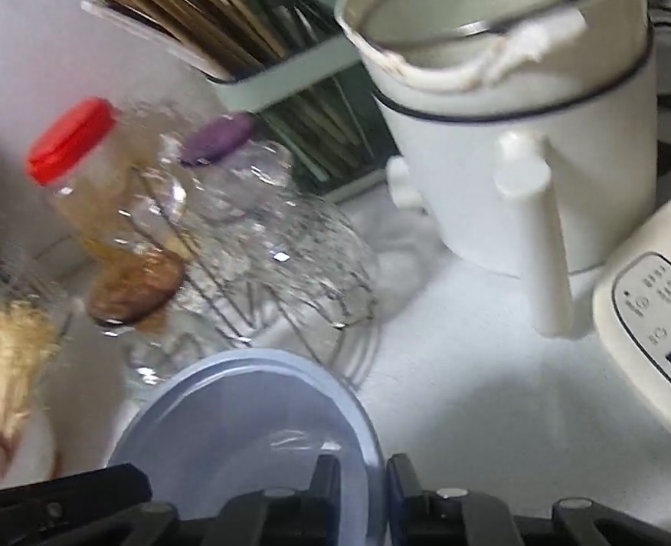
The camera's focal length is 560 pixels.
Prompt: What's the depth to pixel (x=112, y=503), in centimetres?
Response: 15.5 centimetres

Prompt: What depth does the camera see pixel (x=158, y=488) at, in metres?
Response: 0.184 metres

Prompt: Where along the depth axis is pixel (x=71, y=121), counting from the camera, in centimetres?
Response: 42.8 centimetres

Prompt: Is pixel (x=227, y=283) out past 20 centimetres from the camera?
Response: yes

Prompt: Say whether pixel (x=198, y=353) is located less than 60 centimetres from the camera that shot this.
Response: yes

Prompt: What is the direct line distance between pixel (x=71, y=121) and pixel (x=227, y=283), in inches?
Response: 9.7 inches

